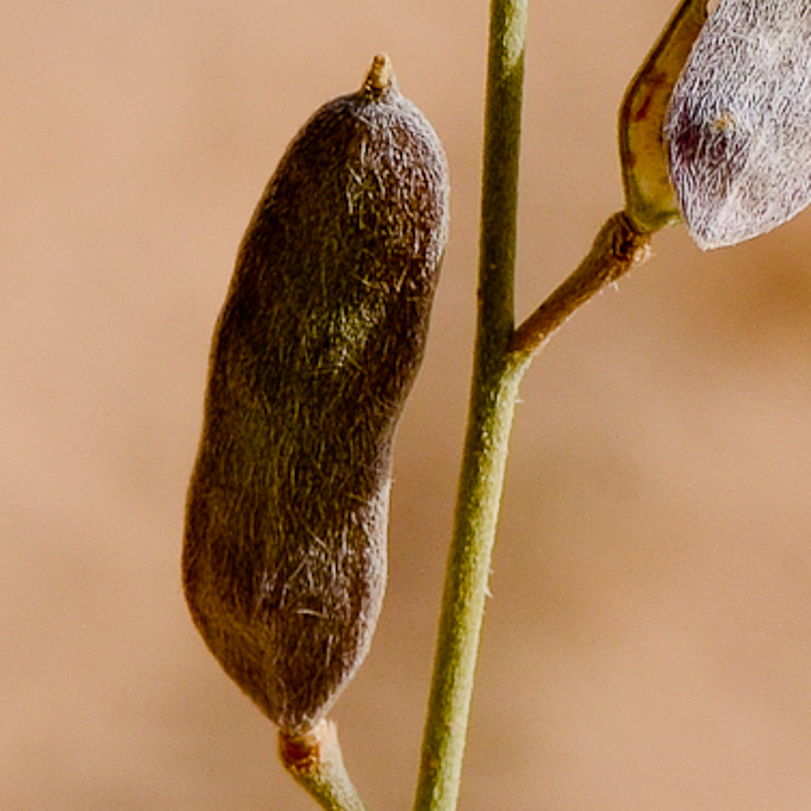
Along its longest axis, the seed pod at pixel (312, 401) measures 20 mm.
